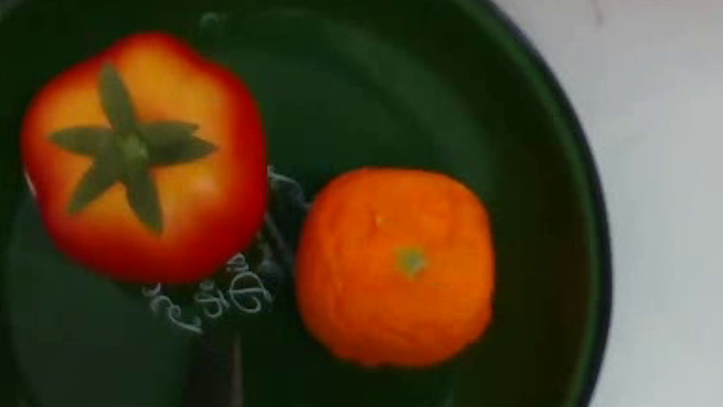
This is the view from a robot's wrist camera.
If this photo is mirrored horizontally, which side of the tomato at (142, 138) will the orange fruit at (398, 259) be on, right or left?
left

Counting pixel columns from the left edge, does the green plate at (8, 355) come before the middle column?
yes

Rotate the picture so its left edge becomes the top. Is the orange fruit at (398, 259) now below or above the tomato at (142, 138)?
below

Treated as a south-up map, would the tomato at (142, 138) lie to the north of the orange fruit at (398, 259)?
no

